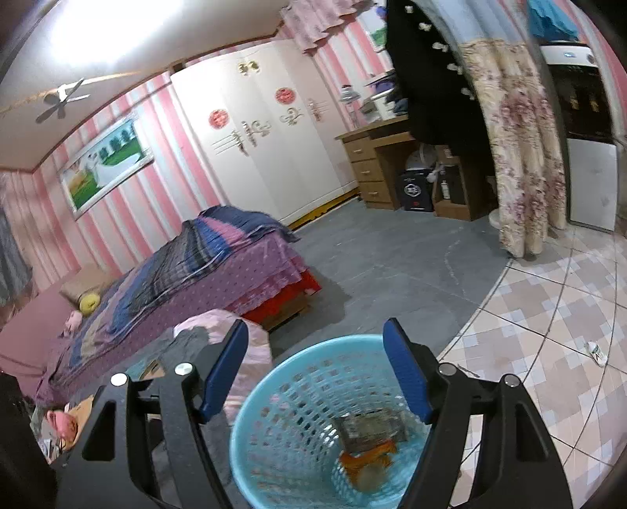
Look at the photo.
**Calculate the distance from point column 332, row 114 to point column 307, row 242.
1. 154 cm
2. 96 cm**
1. 154 cm

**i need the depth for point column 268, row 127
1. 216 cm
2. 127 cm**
1. 216 cm

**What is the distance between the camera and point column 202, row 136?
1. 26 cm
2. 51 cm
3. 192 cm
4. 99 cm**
3. 192 cm

